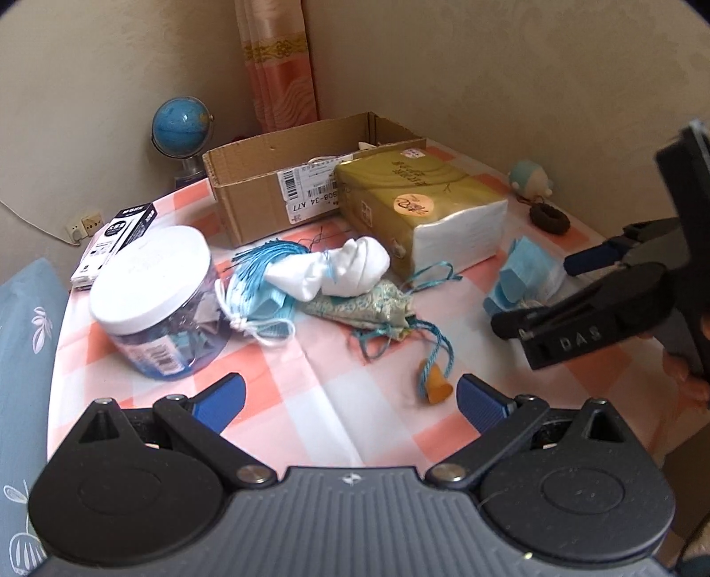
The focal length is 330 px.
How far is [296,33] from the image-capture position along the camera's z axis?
656 mm

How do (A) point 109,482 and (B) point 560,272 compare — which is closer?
(A) point 109,482

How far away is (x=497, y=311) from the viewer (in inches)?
8.36

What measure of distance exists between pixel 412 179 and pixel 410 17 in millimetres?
382

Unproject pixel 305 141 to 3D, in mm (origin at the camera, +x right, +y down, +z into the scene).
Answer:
(-59, -202, 392)

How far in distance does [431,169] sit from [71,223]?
136.9 cm

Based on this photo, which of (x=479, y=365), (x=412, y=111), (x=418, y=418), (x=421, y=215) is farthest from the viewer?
(x=412, y=111)

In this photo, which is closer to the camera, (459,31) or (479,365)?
(479,365)

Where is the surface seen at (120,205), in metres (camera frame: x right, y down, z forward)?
(-0.903, -0.360, 1.023)

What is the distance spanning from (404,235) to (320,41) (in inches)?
29.76

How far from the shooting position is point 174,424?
75mm

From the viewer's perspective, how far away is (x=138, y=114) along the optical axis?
86.4 cm

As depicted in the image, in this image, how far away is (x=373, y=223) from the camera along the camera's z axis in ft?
0.87

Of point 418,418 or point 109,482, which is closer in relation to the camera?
point 109,482

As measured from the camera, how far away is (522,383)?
18.4 cm

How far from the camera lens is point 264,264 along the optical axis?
24.5 centimetres

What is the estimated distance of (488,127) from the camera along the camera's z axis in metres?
0.38

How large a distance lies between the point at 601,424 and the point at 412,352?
0.476 feet

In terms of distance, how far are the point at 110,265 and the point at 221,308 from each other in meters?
0.10

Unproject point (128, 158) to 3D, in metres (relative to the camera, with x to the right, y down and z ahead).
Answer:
(-0.825, -0.517, 0.941)

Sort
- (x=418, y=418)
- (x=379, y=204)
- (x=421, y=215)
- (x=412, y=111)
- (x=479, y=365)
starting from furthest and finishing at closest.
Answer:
(x=412, y=111), (x=379, y=204), (x=421, y=215), (x=479, y=365), (x=418, y=418)

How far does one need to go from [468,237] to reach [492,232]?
0.092 feet

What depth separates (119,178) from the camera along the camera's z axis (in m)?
0.96
